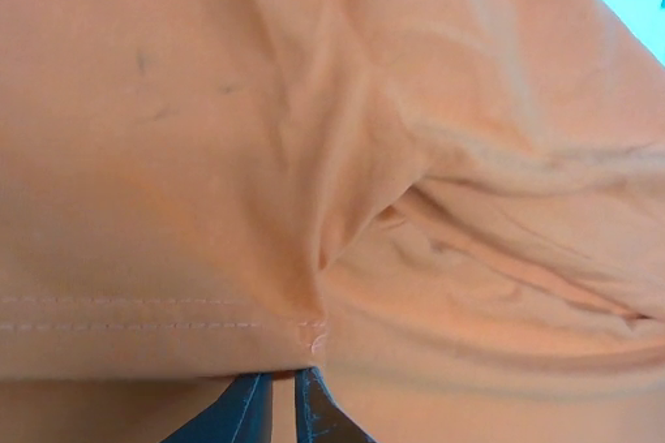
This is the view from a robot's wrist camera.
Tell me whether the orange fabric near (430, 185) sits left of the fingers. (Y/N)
N
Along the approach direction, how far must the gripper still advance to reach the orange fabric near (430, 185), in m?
That'd be 0.054 meters.
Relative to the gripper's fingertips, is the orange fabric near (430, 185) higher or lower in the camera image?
In the camera image, the orange fabric near (430, 185) appears higher than the gripper's fingertips.
